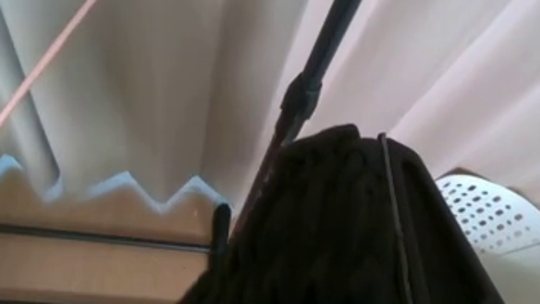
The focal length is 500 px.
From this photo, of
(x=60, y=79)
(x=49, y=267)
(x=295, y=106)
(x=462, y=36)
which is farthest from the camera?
(x=49, y=267)

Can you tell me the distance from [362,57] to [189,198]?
679mm

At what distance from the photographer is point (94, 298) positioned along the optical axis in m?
1.114

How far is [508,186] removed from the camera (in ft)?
3.543

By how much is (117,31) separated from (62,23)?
0.076 meters

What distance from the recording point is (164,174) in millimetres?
1113

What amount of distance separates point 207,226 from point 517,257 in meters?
0.777

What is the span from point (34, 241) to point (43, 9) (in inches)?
25.20

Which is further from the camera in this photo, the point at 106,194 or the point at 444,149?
the point at 106,194

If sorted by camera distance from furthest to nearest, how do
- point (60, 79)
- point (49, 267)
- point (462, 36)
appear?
point (49, 267), point (60, 79), point (462, 36)

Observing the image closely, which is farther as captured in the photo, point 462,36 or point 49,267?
point 49,267

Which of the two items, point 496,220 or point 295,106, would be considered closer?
point 295,106

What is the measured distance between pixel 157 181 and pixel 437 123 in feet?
2.097

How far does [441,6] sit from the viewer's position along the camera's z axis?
631mm

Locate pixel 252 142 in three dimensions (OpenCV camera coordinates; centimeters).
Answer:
(-2.9, -1.7, 93.1)

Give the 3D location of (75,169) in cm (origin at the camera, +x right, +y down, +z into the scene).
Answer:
(-40.7, 3.9, 109.5)

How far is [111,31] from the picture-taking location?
2.563 ft

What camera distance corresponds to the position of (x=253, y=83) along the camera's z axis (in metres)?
0.794

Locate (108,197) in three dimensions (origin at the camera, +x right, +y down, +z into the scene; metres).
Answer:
(-0.386, 0.112, 1.237)

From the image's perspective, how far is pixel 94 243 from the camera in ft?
3.849

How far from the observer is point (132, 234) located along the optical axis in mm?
1200

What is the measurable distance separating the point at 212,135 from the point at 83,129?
24.3 cm

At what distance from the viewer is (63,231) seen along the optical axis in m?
1.171
